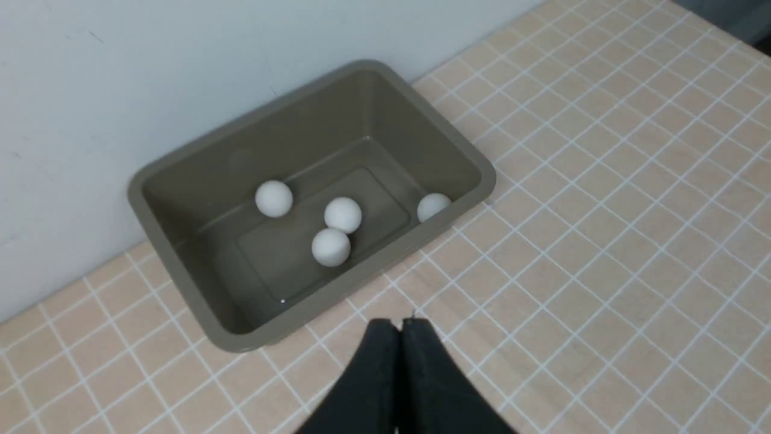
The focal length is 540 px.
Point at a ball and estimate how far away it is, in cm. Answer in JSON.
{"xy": [274, 193], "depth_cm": 58.4}
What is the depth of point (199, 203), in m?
0.58
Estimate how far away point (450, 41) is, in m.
0.71
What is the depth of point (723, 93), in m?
0.70
